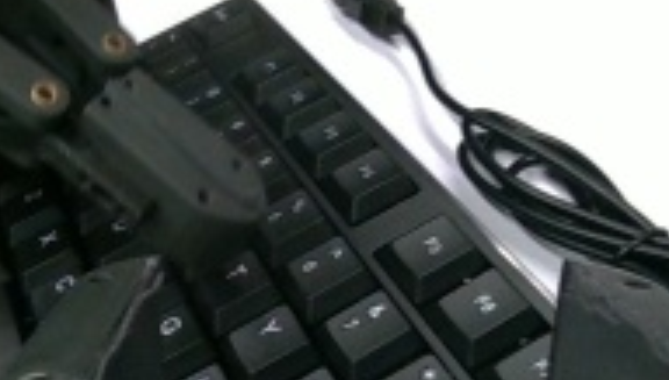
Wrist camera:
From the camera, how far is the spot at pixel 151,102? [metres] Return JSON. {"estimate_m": 0.163}
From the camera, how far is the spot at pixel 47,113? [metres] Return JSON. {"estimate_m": 0.150}
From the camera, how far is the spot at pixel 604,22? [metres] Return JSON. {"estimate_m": 0.249}
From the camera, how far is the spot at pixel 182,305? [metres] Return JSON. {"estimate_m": 0.172}
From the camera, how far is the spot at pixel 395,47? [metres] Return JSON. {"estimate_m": 0.260}
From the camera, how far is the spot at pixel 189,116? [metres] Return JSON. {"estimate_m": 0.166}
